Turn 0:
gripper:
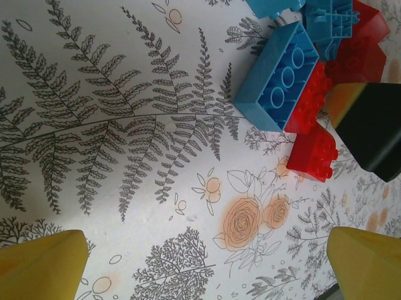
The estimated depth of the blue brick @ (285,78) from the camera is 157 mm.
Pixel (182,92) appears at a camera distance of 136 mm.
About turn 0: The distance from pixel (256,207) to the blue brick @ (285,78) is 96 mm.
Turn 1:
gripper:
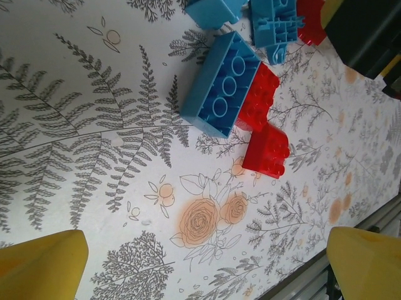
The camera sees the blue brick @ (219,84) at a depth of 158 mm.
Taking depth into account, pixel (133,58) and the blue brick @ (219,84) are 55 mm apart.
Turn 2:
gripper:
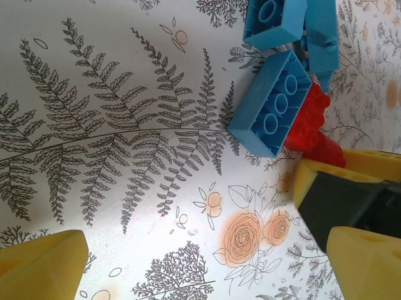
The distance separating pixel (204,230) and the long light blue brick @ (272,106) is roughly 90 mm.
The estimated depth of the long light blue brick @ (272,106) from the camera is 152 mm.
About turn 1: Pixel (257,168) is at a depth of 202 mm.
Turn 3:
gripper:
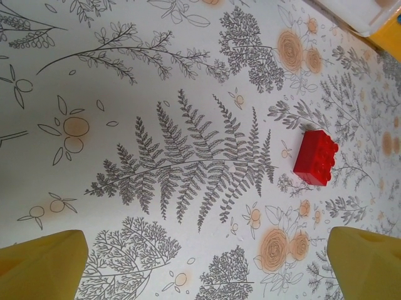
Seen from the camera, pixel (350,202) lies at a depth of 309 mm.
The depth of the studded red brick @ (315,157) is 233 mm.
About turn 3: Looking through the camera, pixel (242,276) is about 202 mm away.
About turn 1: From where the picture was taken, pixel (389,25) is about 149 mm away.
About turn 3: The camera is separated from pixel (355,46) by 327 mm.
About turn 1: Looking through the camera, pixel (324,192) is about 327 mm away.
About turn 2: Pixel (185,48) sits 137 mm from the camera.
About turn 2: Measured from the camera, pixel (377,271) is 69 mm away.
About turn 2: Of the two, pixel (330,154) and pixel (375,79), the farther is pixel (375,79).
